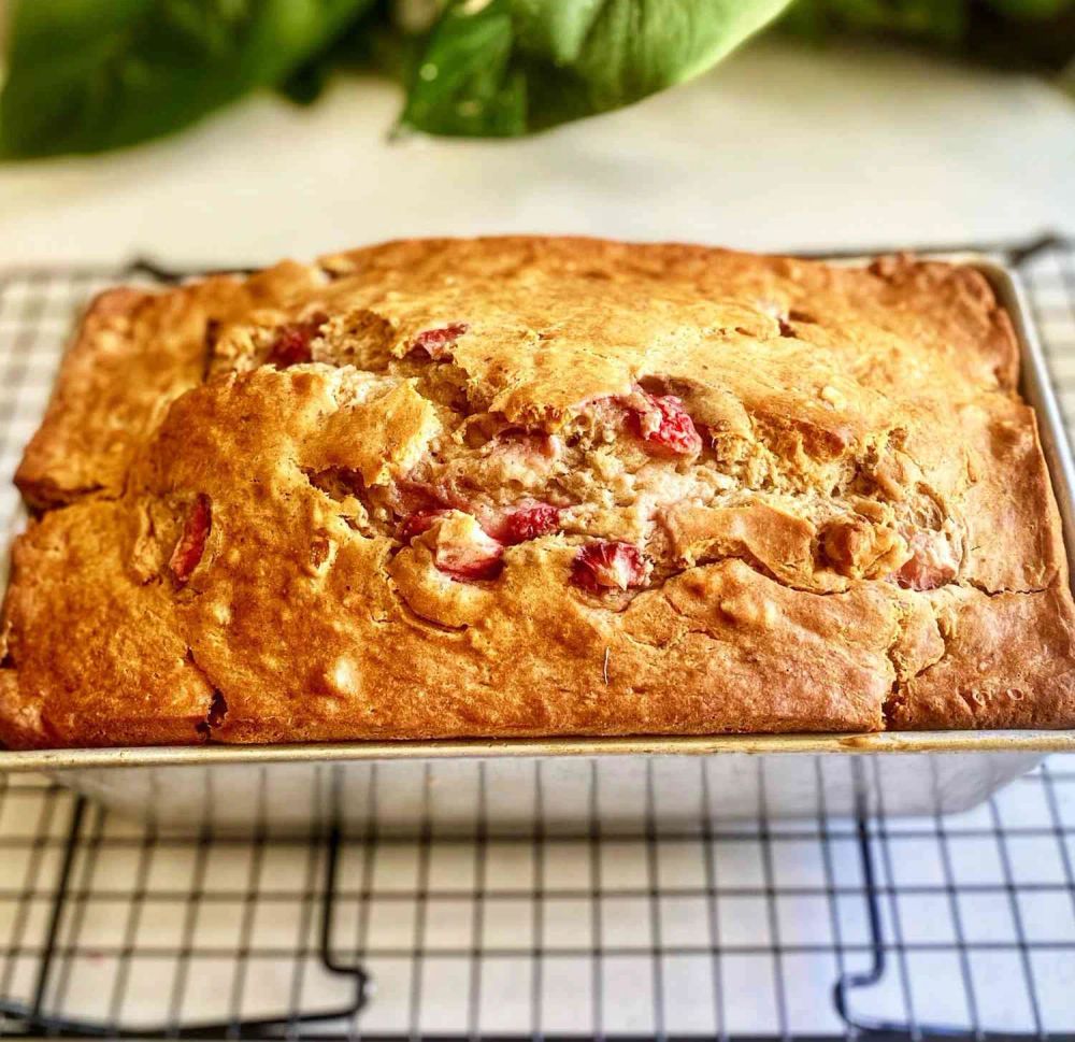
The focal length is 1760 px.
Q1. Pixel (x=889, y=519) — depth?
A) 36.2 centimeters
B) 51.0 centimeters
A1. A)

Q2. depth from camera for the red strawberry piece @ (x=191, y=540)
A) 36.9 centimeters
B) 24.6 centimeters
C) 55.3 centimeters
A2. A)

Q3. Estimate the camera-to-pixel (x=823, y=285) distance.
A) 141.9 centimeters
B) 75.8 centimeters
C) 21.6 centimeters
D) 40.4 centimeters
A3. D)

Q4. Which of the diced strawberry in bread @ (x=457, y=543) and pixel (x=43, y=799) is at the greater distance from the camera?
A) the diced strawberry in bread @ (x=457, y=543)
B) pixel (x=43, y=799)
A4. B)

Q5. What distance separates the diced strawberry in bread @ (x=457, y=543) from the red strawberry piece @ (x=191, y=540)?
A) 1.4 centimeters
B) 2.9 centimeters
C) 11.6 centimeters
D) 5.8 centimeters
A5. D)

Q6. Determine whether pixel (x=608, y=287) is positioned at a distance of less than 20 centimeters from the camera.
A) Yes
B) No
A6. B)

